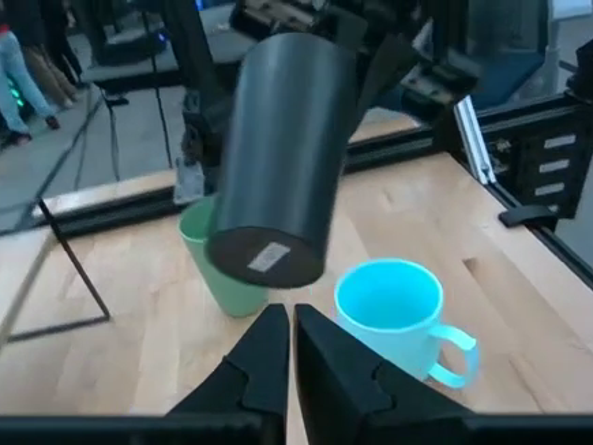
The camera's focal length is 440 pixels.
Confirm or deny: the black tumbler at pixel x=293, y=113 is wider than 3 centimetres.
yes

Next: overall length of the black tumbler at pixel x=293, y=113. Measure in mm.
About 140 millimetres, I think.

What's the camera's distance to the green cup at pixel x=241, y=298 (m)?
About 0.488 metres from the camera.

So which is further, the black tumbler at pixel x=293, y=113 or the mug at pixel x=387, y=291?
The mug is the farther one.

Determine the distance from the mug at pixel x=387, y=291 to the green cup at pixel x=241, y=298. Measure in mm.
About 161 millimetres.

